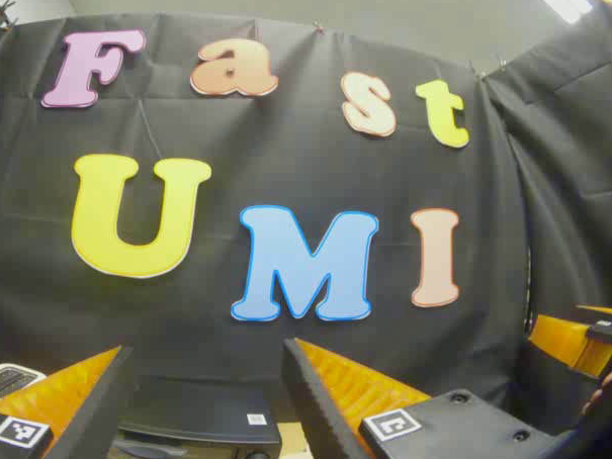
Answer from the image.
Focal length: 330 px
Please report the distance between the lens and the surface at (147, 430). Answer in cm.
The depth is 37.5 cm.
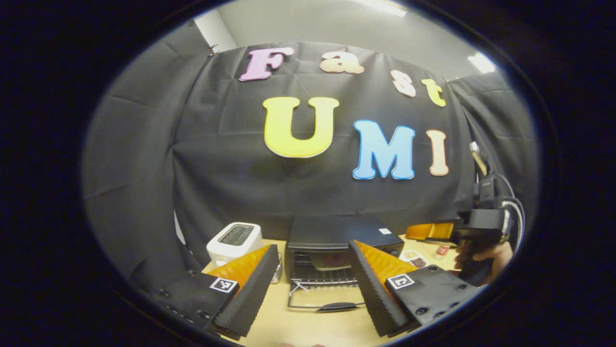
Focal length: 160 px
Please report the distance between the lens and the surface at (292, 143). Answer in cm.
The depth is 63.7 cm.
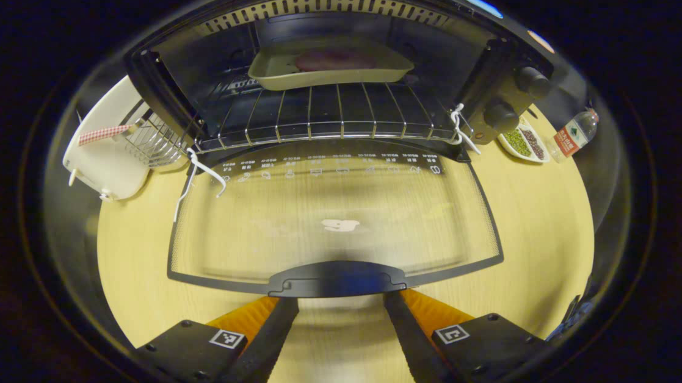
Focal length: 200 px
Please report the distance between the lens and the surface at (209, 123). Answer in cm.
The depth is 14.8 cm.
